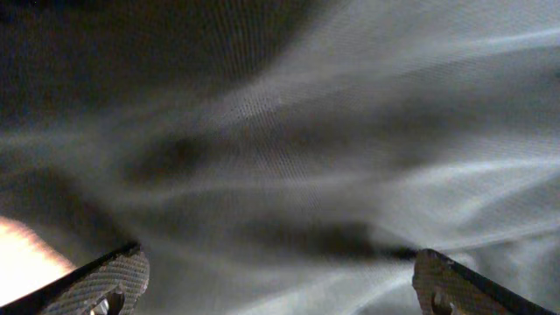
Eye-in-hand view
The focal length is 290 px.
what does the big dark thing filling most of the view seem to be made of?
it looks like a soft, thin fabric with a fine ribbed texture.
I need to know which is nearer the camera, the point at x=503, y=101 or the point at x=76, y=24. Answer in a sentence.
Between the point at x=503, y=101 and the point at x=76, y=24, the one closer to the camera is the point at x=76, y=24.
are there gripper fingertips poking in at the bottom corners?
yes, one shows at the bottom left and another at the bottom right.
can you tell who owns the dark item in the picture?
no, the photo doesn't show who it belongs to.
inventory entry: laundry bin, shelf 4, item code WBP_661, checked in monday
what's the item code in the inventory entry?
the item code is WBP_661.
